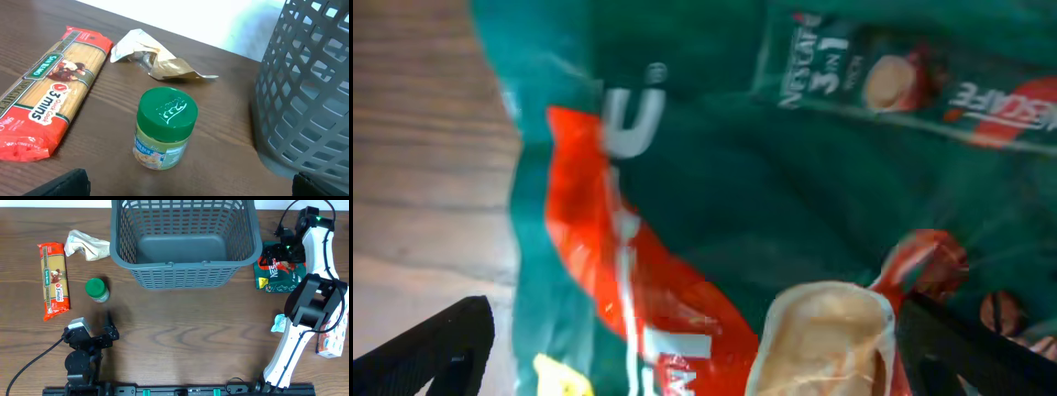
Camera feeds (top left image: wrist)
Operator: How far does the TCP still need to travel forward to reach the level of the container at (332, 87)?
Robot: The container at (332, 87): 11.9 cm.
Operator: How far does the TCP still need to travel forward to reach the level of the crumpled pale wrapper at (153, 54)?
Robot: The crumpled pale wrapper at (153, 54): 33.7 cm.
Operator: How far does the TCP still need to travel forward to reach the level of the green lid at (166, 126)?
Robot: The green lid at (166, 126): 10.9 cm.
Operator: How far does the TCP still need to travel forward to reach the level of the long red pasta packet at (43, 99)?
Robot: The long red pasta packet at (43, 99): 16.7 cm.
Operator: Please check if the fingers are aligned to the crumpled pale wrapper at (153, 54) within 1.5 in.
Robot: No.
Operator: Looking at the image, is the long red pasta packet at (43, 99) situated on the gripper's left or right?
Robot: left
